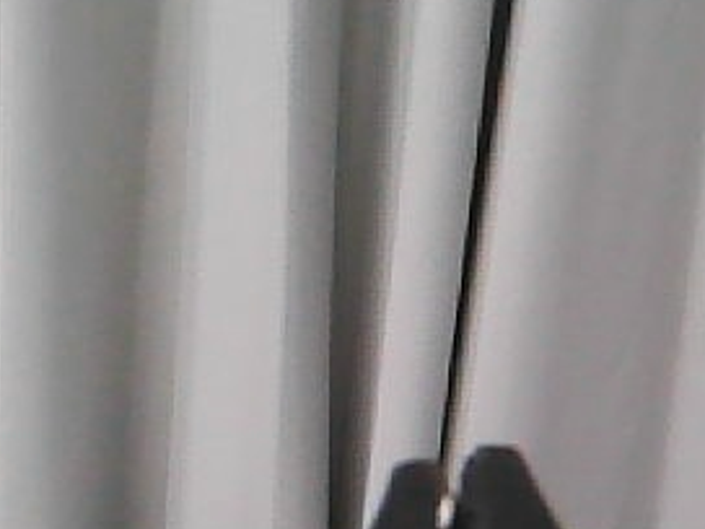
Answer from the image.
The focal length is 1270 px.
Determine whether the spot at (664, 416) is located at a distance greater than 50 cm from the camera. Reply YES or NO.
YES.
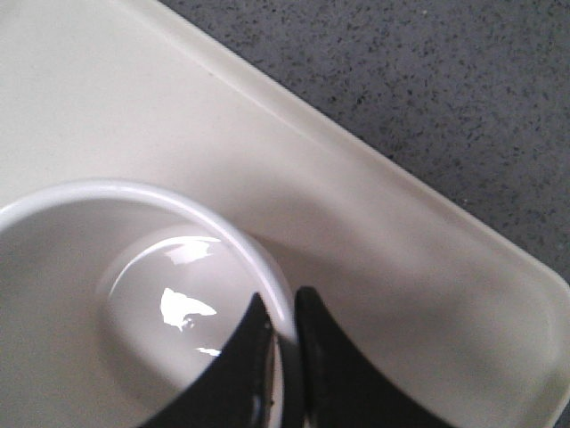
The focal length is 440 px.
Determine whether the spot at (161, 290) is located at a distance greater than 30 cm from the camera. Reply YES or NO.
NO.
